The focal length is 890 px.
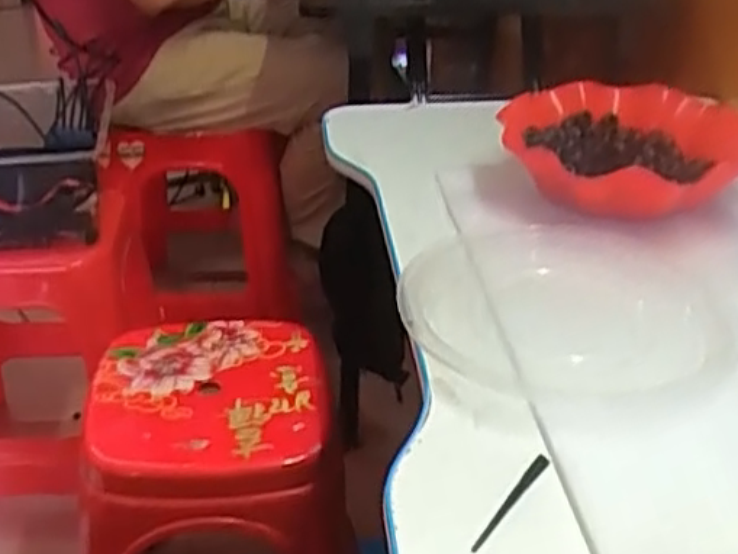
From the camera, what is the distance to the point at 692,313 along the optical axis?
0.65 metres

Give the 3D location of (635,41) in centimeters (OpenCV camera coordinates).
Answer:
(33.3, -29.7, 116.8)

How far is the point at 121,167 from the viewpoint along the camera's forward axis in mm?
1534

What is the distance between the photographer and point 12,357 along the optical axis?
1.59 m

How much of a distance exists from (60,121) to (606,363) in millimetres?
1083

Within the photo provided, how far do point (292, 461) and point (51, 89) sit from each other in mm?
776

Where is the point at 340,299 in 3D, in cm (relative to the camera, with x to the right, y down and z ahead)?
(-5.0, 3.7, 149.3)

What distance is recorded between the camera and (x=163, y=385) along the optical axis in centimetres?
97.2

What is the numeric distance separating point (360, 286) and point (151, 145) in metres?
0.44

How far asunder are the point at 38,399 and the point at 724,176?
1.26m

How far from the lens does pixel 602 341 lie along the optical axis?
2.115 feet

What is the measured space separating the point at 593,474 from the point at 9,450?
0.97 meters

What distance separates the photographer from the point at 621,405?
1.953ft

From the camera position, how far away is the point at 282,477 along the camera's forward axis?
0.87 meters

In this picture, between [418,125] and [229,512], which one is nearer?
[229,512]

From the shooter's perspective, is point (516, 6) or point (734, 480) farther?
point (516, 6)

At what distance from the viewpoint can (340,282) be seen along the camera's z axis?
4.866ft

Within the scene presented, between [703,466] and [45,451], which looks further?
[45,451]

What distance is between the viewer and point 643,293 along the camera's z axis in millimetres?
675

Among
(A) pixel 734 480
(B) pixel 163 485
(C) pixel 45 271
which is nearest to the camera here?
(A) pixel 734 480

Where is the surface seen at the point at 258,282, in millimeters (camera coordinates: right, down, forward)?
(-218, 10, 1739)

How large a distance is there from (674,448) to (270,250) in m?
1.18

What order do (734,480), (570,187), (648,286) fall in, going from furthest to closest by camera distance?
(570,187)
(648,286)
(734,480)
